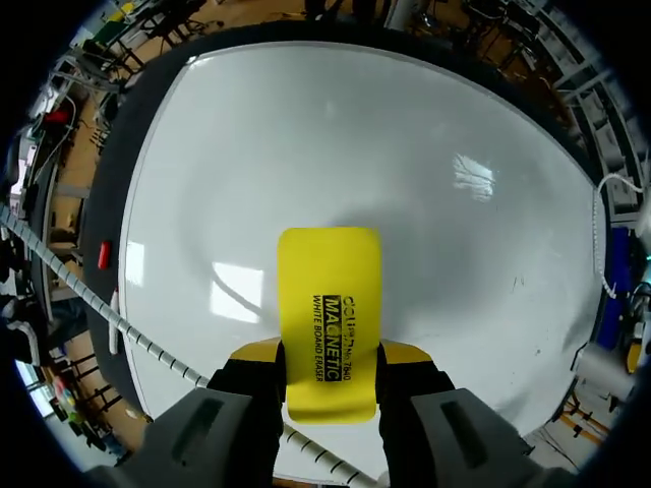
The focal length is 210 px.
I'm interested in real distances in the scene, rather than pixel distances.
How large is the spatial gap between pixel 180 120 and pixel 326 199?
0.657 ft

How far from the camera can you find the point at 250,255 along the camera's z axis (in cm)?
16.6

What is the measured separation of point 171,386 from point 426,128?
15.86 inches

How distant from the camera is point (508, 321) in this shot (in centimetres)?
16.5

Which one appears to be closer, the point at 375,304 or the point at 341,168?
the point at 375,304

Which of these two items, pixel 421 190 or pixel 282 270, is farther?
pixel 421 190

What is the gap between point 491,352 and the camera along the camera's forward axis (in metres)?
0.165

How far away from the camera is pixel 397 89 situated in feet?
0.540

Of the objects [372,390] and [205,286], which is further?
[205,286]

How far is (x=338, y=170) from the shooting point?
0.545ft

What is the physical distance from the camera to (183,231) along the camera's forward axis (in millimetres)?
167

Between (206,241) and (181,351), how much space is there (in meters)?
0.124

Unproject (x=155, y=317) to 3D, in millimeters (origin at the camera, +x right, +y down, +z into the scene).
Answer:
(-192, 75, 167)

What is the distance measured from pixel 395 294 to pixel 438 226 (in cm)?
6.9

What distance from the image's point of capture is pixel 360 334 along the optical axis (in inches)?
3.45

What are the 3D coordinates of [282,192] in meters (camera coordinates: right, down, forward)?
(-0.039, -0.045, 0.166)

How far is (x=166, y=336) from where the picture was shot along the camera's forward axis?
0.166 m

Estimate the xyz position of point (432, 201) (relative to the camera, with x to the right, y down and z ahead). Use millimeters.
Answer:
(87, -40, 165)

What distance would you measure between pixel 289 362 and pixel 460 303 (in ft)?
0.517

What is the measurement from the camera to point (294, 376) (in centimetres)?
8.6

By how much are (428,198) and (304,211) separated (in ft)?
0.343
